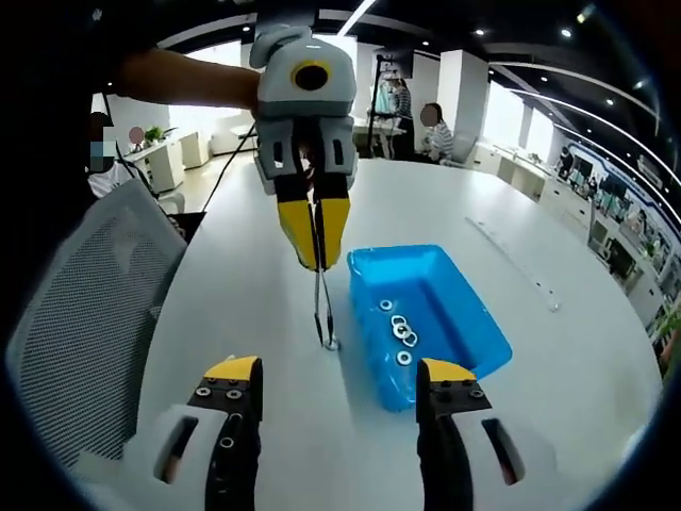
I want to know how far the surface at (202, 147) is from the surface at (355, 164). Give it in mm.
about 4313 mm
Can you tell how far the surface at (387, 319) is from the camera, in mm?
about 237 mm
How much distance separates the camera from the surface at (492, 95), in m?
about 2.794 m
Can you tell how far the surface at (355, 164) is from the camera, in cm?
about 16.5 cm
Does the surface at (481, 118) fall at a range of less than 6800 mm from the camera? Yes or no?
yes
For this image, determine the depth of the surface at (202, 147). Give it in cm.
about 308.6 cm
